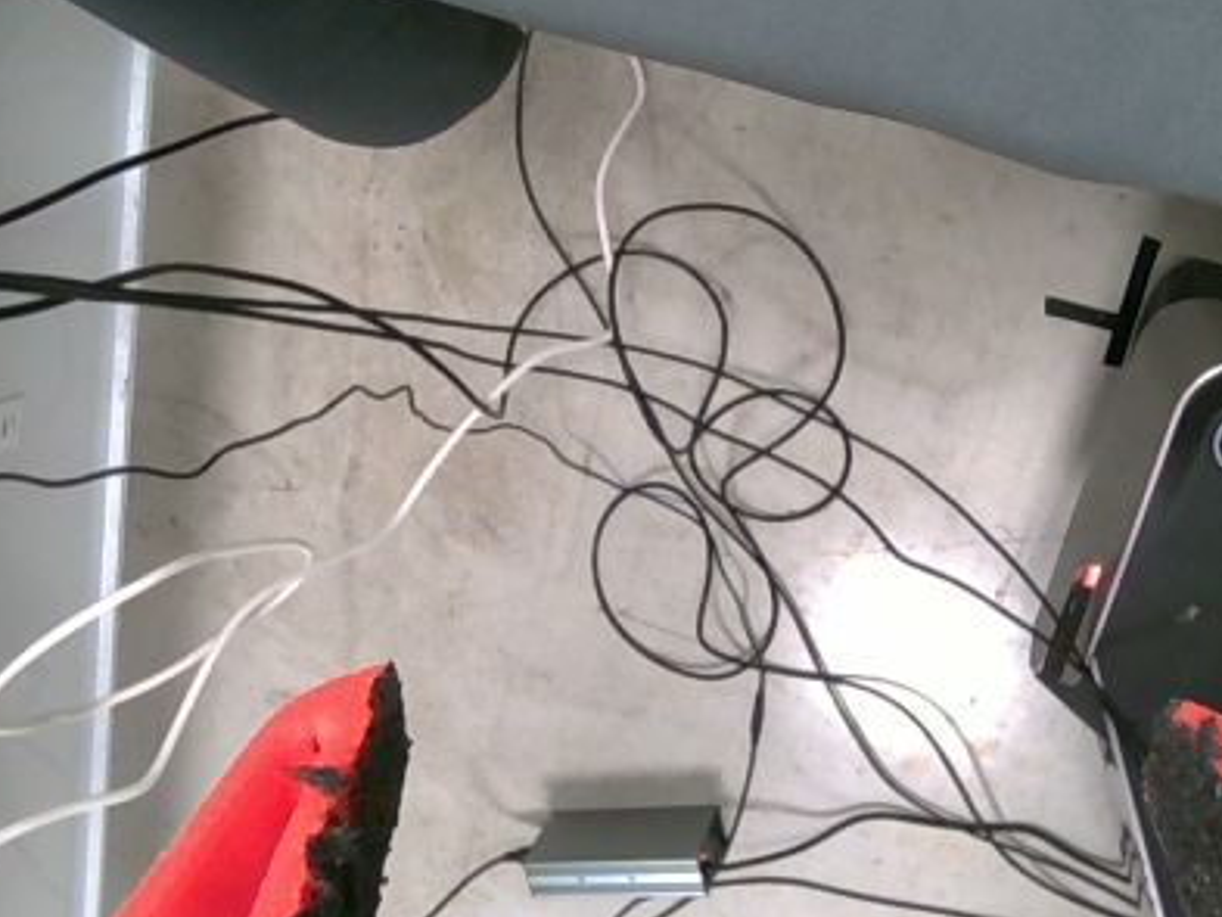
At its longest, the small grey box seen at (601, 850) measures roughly 23 cm.
